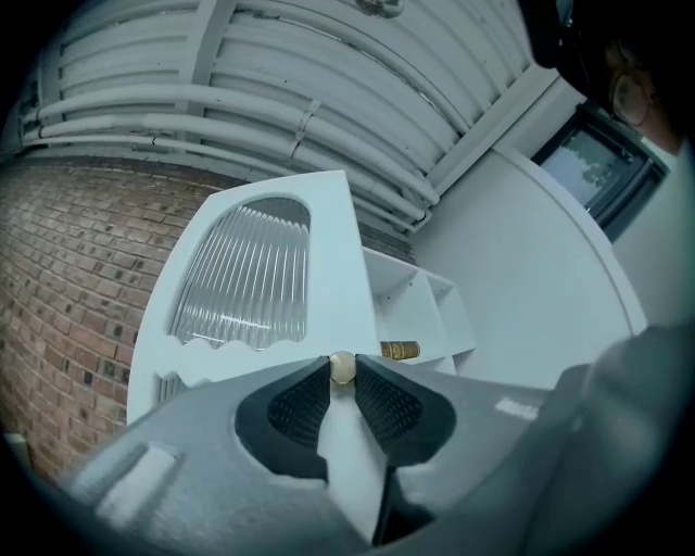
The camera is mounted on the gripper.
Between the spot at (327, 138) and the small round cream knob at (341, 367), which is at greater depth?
spot at (327, 138)
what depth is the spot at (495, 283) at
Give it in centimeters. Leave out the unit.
79.4
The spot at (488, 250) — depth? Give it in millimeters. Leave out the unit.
864
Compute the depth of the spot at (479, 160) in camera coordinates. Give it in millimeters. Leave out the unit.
929
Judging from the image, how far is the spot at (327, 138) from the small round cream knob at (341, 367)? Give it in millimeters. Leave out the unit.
923
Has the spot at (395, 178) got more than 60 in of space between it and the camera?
no
